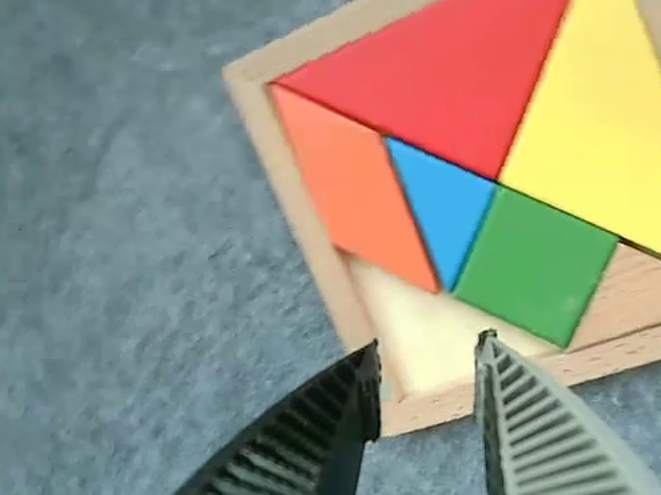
[request] Is it untrue that the small blue triangle seen at 441,199 is not left of the yellow triangle seen at 614,128?
[reply] Yes
[request] If a box is put right beside the small blue triangle seen at 441,199 on its left-hand side in the picture, is it horizontally closer to the yellow triangle seen at 614,128 than the small blue triangle seen at 441,199 is?
[reply] No
[request] To stop the orange parallelogram seen at 349,187 from being pushed sideways into the green square seen at 537,264, which side of the orange parallelogram seen at 349,187 should a stopper go on, right or left, as the camera sees it?
[reply] Right
